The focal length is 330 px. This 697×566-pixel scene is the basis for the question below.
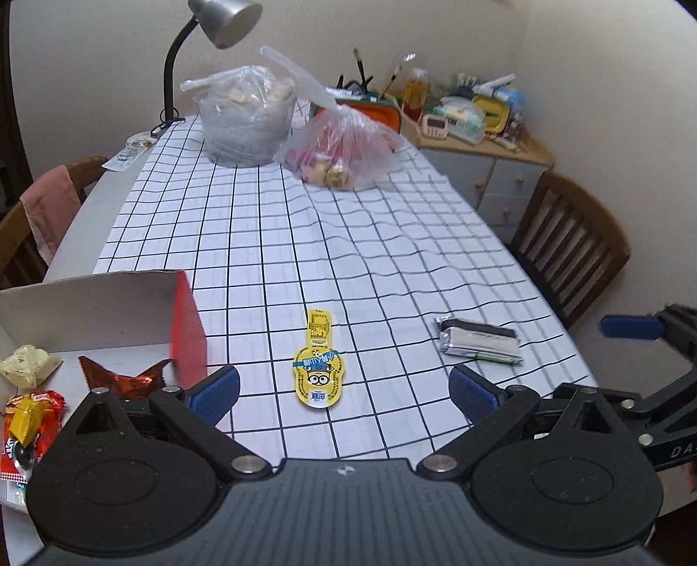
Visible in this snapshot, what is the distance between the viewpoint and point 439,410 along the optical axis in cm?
31.6

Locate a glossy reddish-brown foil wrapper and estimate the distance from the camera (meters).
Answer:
(124,378), 0.228 meters

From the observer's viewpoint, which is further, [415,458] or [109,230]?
[109,230]

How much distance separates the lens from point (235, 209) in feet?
1.69

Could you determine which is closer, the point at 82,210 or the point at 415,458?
the point at 415,458

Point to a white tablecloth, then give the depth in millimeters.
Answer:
[348,243], 478 millimeters

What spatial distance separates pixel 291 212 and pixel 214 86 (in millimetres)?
348

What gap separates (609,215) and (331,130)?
85.4 cm

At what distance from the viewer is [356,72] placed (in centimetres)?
87.1

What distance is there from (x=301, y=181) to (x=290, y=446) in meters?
0.47

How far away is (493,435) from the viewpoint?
67 millimetres

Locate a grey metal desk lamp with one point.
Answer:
(217, 21)

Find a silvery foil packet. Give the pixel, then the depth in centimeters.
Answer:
(478, 340), 36.0 centimeters

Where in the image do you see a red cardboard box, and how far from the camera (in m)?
[187,330], 0.251 m

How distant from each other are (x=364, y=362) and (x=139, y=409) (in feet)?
0.93

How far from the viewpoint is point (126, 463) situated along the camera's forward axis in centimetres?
4.9

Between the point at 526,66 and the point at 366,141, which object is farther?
the point at 526,66

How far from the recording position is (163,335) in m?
0.32

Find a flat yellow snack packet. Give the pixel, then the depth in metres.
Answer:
[319, 365], 0.327 metres

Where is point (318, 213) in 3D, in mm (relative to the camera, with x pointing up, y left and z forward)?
(126, 43, 525)

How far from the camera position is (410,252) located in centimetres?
48.7

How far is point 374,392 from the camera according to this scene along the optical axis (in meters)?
0.32

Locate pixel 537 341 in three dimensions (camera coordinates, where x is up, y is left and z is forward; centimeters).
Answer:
(-7.2, -27.0, 39.6)
